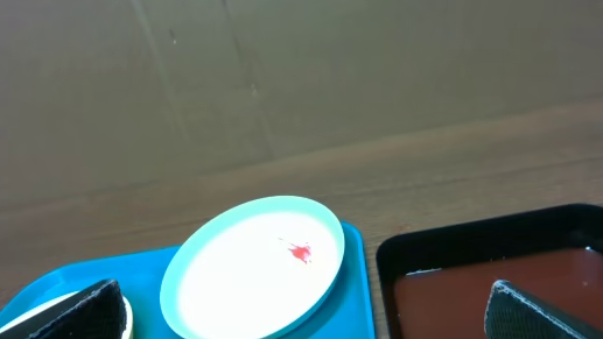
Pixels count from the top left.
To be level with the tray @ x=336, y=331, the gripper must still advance 5.9 in.
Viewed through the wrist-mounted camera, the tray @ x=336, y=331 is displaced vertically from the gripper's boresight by 7.1 in down.
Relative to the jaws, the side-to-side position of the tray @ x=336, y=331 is 1.0 in right.
